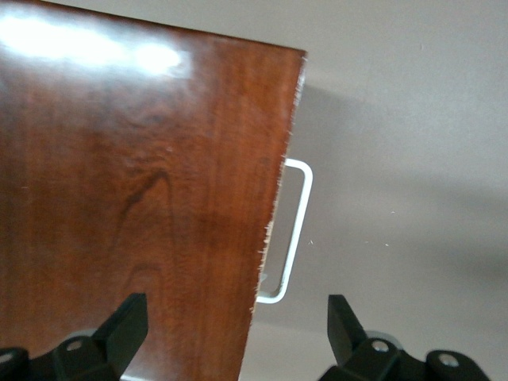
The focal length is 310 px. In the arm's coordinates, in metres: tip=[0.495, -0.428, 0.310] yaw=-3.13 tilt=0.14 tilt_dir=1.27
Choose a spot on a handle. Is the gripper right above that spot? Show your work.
Handle: at (268, 298)
Where the gripper would land: (250, 236)
Gap right in the picture: about 0.015 m
Gap up in the picture: about -0.098 m
Picture right, in the arm's axes = (cos(yaw), sin(yaw)) = (cos(-3.13), sin(-3.13)) = (-1.000, -0.012)
Picture up, in the arm's axes = (-sin(yaw), cos(yaw)) = (0.012, -1.000)
Move = gap right * picture right + gap up * picture up = 0.015 * (-1.000, -0.012) + (-0.098) * (0.012, -1.000) = (-0.016, 0.098) m
Target = tip + move = (0.495, -0.428) + (-0.016, 0.098) = (0.479, -0.330) m
Distance to move = sqrt((-0.016)^2 + 0.098^2) = 0.099 m
Lined up (within 0.02 m)? 0.099 >= 0.02, so no
